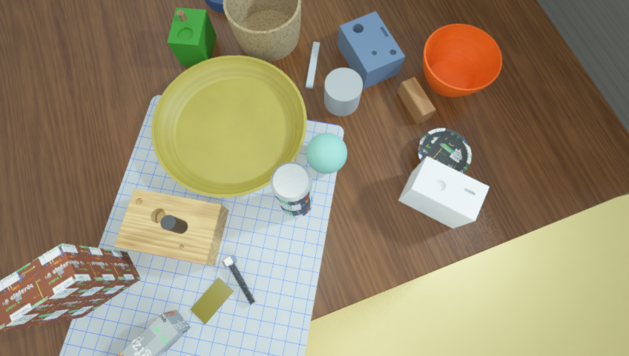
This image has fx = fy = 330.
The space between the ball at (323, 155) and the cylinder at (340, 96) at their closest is 5.4 cm.
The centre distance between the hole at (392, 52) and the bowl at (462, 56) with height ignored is 11.3 cm.
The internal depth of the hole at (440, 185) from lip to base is 0.5 cm.
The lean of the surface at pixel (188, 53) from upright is 0 degrees.
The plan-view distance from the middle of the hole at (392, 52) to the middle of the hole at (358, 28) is 7.6 cm.
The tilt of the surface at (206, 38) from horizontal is 90 degrees.
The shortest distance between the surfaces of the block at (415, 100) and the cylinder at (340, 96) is 7.2 cm.
